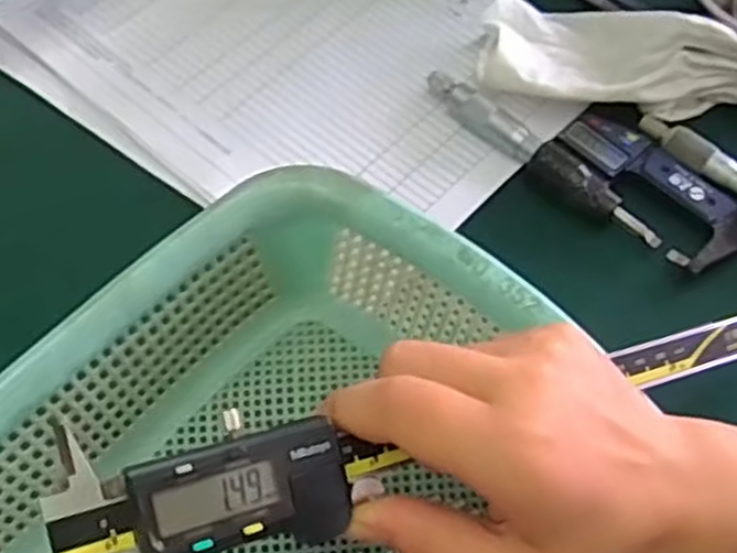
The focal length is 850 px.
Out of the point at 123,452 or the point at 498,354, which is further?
the point at 123,452

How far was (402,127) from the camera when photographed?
475 mm

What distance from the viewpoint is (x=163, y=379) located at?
0.368m

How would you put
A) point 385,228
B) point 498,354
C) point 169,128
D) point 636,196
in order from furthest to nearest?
1. point 169,128
2. point 636,196
3. point 385,228
4. point 498,354

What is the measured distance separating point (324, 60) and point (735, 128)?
0.238 metres

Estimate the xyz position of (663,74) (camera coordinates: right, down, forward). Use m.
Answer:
(0.156, -0.107, 0.444)

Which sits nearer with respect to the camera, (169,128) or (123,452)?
(123,452)

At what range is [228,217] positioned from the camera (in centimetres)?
33.7

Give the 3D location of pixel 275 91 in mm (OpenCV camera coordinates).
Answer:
(-50, -102, 493)

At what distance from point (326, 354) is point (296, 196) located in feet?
0.270

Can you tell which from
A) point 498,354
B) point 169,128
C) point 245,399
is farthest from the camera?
point 169,128

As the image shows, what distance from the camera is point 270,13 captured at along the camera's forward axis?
52.4 centimetres

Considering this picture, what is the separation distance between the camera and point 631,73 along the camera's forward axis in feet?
1.499

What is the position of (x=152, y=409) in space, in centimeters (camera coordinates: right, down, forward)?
(-9.1, 5.7, 37.1)

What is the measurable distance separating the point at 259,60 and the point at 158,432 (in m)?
0.235

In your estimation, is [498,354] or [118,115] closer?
[498,354]

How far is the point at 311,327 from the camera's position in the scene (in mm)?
395

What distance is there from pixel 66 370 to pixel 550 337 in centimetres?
17.4

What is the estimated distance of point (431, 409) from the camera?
23.9cm

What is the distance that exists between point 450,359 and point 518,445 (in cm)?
3.5

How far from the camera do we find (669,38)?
44.5 cm

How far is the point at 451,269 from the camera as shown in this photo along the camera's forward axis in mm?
332

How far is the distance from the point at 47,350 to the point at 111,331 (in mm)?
23
